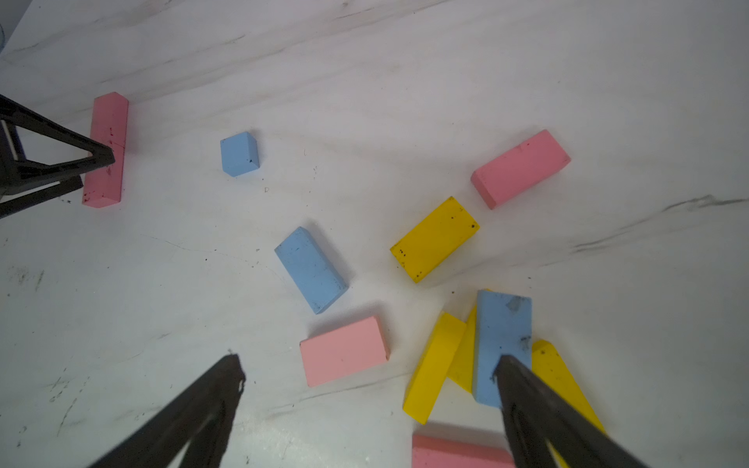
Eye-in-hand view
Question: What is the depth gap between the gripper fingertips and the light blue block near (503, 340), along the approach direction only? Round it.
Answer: 2 inches

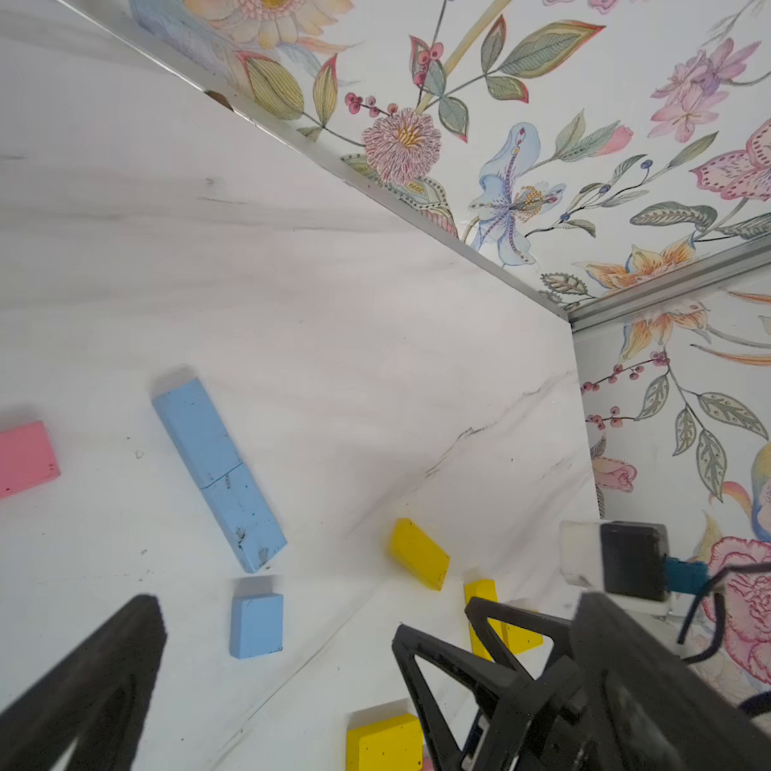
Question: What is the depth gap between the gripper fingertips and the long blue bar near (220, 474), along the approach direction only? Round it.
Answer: 6 inches

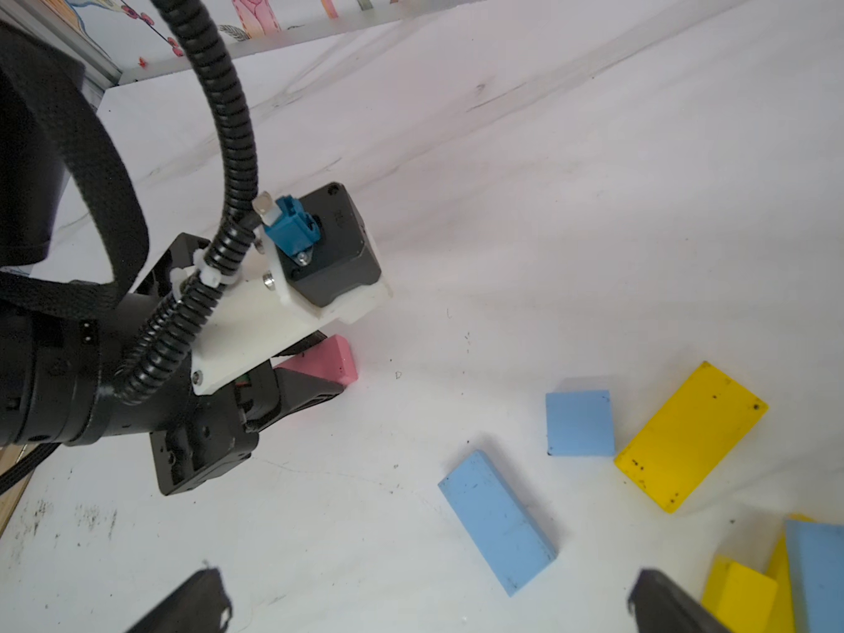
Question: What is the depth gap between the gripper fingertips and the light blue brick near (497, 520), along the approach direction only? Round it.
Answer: 4 inches

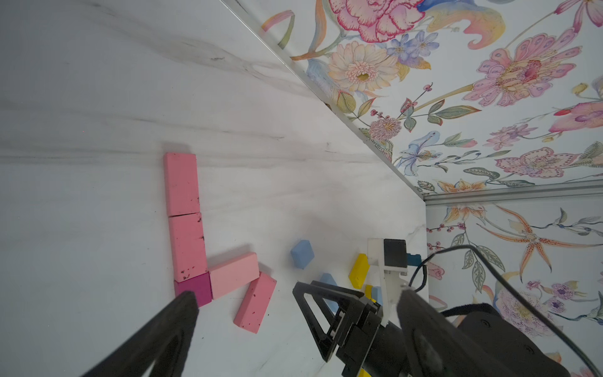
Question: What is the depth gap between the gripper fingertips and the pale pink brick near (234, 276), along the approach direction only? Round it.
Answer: 4 inches

